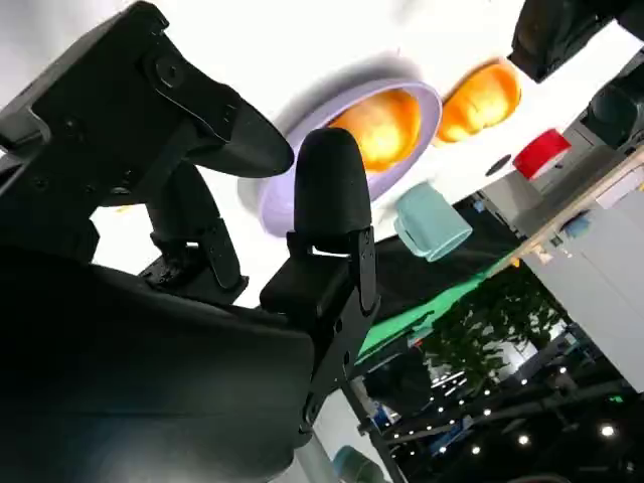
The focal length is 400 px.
Operator: More than 9 centimetres wide: is that true of the mug?
A: Yes B: No
Robot: A
Operator: How far away does the mug sit from the point where this was shot?
A: 54.4 centimetres B: 25.1 centimetres
Robot: A
